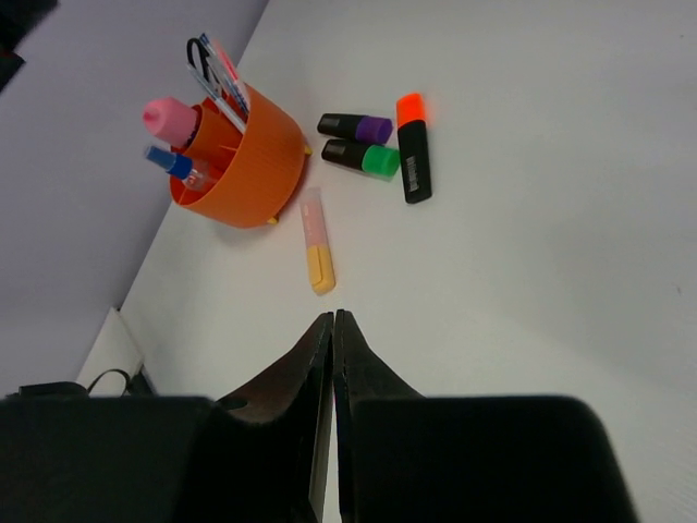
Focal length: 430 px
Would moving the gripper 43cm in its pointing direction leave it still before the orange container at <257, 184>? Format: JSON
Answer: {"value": false}
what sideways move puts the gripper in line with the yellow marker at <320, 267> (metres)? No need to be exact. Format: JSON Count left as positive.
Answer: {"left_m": 0.02}
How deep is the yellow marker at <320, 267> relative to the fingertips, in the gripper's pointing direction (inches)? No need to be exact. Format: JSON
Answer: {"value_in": 7}
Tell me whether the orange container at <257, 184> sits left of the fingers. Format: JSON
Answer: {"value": true}
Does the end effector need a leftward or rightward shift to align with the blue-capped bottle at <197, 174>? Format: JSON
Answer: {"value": "left"}
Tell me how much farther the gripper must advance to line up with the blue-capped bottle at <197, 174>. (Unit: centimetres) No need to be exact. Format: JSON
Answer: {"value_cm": 25}
